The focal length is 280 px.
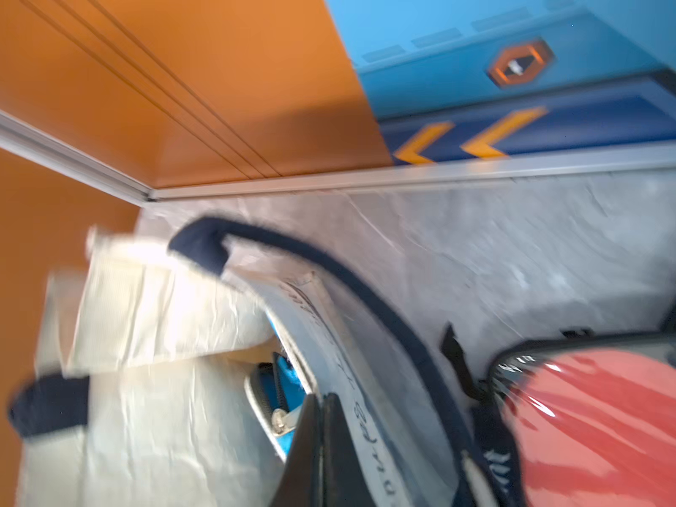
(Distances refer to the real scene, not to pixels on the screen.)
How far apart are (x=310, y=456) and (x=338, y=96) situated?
0.325m

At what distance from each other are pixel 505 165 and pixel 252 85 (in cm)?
31.2

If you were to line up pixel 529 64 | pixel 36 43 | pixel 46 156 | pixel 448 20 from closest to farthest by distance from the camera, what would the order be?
pixel 448 20, pixel 529 64, pixel 36 43, pixel 46 156

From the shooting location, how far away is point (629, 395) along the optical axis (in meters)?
0.232

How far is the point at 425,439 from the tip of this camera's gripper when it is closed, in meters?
0.260

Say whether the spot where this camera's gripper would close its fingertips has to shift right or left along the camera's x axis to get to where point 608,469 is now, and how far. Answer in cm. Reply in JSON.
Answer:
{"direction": "right", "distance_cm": 20.5}

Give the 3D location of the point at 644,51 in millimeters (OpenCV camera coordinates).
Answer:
(238, -147, 233)

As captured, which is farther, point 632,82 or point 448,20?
point 632,82

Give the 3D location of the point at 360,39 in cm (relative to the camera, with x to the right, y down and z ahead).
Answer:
(1.9, -17.7, 25.1)

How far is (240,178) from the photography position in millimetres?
546

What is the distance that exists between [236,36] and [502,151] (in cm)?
32.5

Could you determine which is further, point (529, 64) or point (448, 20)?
point (529, 64)

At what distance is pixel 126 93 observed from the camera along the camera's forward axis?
1.162 feet

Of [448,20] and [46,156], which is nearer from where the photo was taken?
[448,20]

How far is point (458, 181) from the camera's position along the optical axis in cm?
36.5

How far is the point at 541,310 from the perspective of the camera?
29.2 cm

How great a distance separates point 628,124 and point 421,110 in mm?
200

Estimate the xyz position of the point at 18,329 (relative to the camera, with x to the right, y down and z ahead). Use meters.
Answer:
(-0.589, 0.132, 0.490)

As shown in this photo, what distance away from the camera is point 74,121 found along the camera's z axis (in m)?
0.435

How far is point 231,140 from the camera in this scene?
1.406ft

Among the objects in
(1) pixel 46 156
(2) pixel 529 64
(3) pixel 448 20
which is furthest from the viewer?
(1) pixel 46 156

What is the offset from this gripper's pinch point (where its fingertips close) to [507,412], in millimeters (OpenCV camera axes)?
(152, 80, 163)

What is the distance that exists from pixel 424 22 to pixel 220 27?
181mm

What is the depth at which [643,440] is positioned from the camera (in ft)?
0.735

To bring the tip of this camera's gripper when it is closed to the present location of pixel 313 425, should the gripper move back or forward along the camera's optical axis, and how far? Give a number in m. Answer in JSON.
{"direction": "back", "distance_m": 0.017}

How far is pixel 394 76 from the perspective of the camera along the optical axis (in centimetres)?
28.2

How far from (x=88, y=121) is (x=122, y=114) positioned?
82 mm
